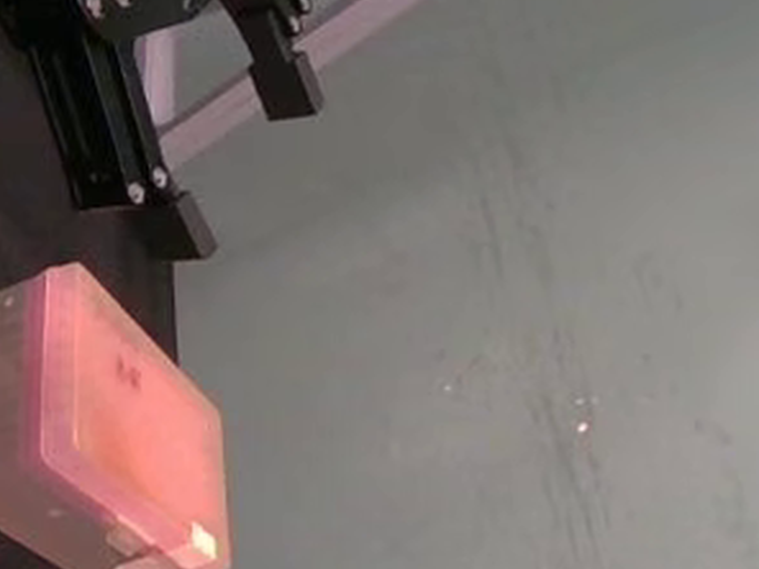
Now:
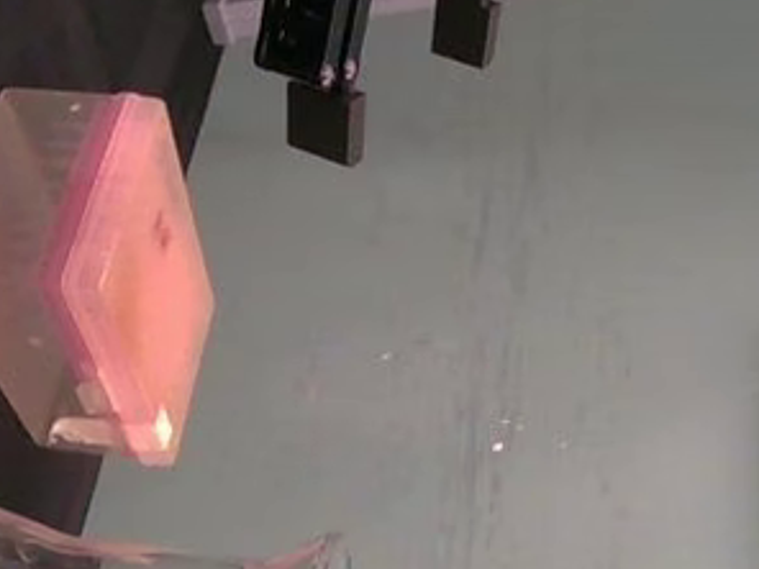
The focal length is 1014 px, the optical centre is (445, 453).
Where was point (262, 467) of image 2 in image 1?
[375, 534]
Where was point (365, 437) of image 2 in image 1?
[456, 468]
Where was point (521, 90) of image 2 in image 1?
[478, 91]
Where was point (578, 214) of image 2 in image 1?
[574, 179]
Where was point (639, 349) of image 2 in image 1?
[681, 280]
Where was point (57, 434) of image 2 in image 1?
out of view
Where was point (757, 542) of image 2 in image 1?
out of view
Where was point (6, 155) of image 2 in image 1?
out of view
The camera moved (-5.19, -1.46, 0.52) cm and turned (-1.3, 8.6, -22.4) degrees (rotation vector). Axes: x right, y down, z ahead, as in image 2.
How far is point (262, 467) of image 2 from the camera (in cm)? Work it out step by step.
In image 1: (375, 534)
Lens distortion: small
Without the rotation = (375, 534) rotated by (1.3, -8.6, 22.4) degrees = (201, 450)
Parallax in x = 201 - 262 = -61 px
Pixels from centre = 201 - 445 = -244 px
Depth = (focal length · move right - pixels from centre · move ahead) / parallax = (1014 · (-5.19) - (-244) · 0.52) / (-61) = (-5262.66 - (-126.88)) / (-61) = -5135.78 / (-61) = 84.2 cm
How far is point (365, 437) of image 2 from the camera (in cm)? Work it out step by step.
In image 1: (456, 468)
Lens distortion: small
Without the rotation = (456, 468) rotated by (1.3, -8.6, 22.4) degrees = (305, 419)
Parallax in x = 305 - 365 = -60 px
Pixels from centre = 305 - 445 = -140 px
Depth = (focal length · move right - pixels from centre · move ahead) / parallax = (1014 · (-5.19) - (-140) · 0.52) / (-60) = (-5262.66 - (-72.8)) / (-60) = -5189.86 / (-60) = 86.5 cm
